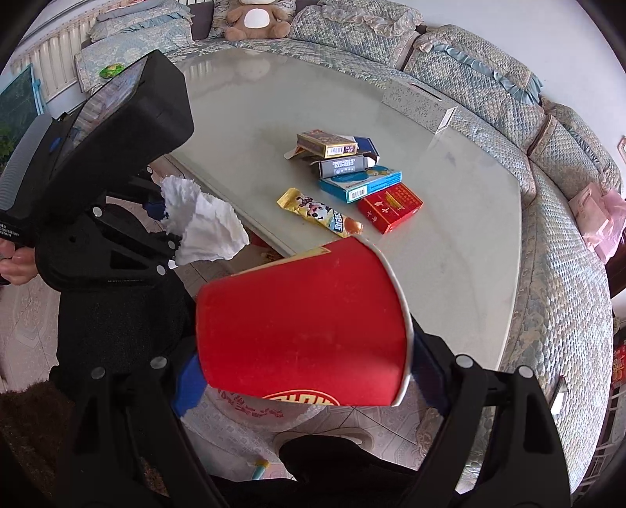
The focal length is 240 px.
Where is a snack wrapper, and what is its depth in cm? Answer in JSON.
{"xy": [316, 212], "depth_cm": 28.8}
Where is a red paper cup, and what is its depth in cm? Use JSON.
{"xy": [313, 327], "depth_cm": 8.5}
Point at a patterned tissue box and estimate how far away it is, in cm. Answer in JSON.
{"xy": [427, 108], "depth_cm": 50.5}
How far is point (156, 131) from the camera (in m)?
0.07
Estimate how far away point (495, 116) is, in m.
0.93
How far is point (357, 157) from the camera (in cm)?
32.6
